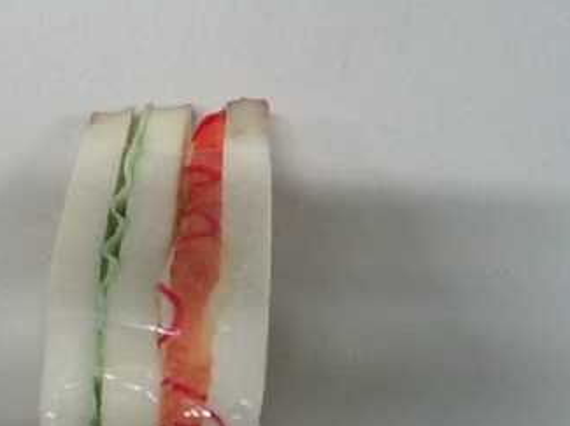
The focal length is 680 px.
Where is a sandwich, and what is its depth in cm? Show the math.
Pixel: (160, 365)
Edge pixels: (41, 397), (259, 412)
Apparent size = √((259 − 41)² + (412 − 397)²) = 219 px
Real size ≈ 4.3 cm
Depth = focal length × real size / apparent size = 680 × 4.3 / 219 = 13.4 cm
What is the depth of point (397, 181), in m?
0.195
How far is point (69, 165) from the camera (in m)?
0.193
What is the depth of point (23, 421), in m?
0.219
